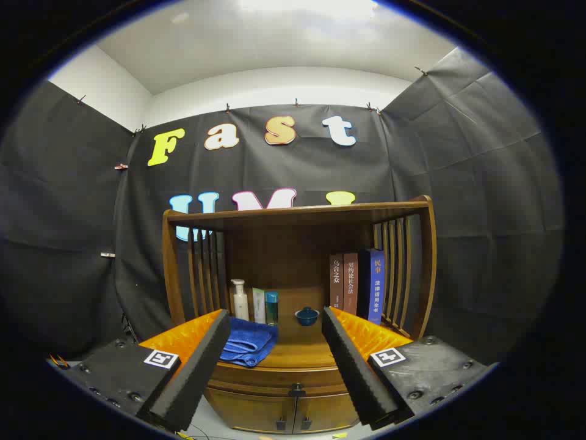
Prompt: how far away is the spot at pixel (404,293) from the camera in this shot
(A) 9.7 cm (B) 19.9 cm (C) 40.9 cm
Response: (C) 40.9 cm

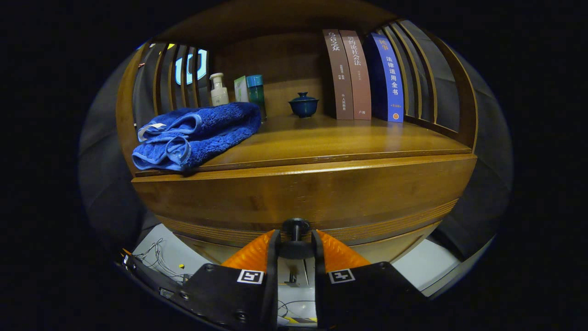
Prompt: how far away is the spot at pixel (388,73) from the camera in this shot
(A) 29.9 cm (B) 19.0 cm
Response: (B) 19.0 cm

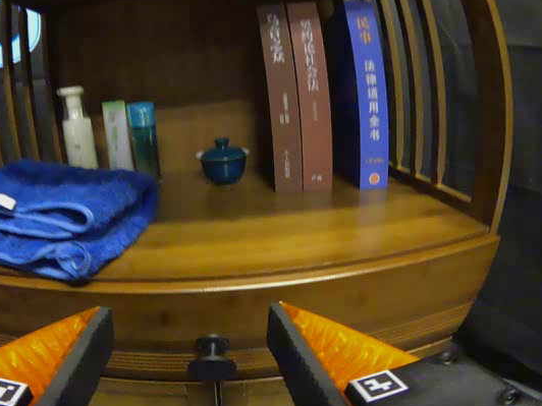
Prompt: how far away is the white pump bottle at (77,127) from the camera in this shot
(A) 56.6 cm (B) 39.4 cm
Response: (B) 39.4 cm

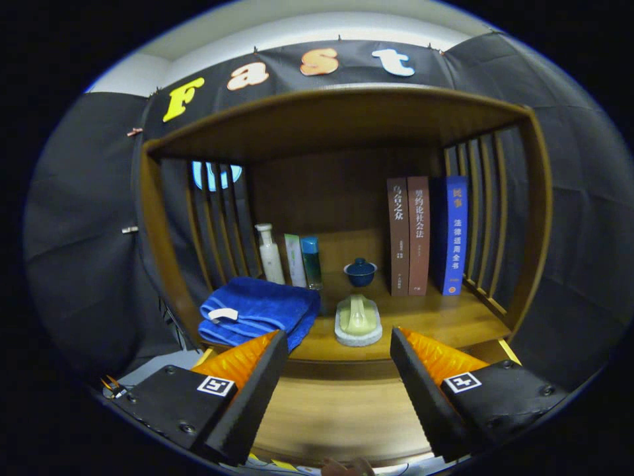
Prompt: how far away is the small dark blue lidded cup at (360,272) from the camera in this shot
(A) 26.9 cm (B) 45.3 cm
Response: (B) 45.3 cm

